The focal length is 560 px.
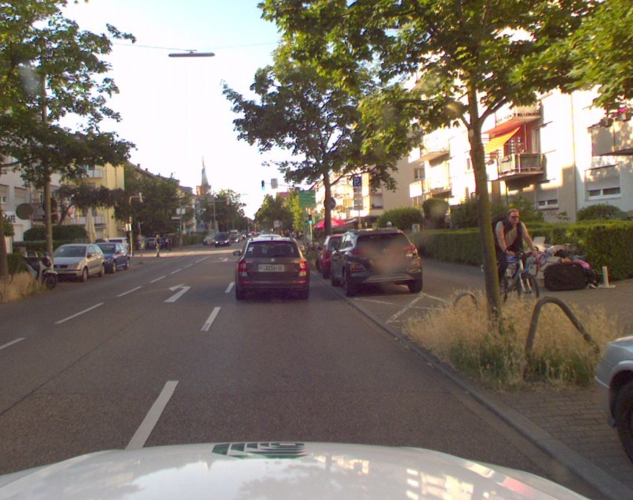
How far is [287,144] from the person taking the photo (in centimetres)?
2663

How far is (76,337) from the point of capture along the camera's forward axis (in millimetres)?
8292

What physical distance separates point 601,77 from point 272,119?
17.7 metres

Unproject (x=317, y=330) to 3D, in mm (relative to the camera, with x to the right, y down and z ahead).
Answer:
(-57, 1224, 8833)

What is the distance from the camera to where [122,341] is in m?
7.79

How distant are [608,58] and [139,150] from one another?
59.4 feet

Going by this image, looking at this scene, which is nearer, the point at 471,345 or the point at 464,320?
the point at 471,345

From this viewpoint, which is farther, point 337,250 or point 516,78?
point 337,250

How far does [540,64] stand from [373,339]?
4087 millimetres

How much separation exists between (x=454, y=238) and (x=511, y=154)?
11208mm

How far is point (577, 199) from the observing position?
2698cm

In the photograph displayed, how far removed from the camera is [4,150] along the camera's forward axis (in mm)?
16205

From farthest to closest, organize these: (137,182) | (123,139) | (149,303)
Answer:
1. (137,182)
2. (123,139)
3. (149,303)

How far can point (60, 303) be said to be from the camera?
13.4m

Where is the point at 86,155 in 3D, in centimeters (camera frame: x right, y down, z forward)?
(-769, -308, 1773)

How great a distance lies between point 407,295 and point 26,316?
8351mm

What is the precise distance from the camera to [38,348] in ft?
24.8

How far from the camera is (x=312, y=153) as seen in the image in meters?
23.5

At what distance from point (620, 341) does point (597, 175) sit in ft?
79.5

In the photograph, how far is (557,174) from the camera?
28.7 meters

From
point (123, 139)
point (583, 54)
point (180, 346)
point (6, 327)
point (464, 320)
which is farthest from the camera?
point (123, 139)

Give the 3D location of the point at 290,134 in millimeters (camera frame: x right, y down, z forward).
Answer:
(-1288, -4865, 23792)

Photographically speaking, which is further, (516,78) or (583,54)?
(516,78)
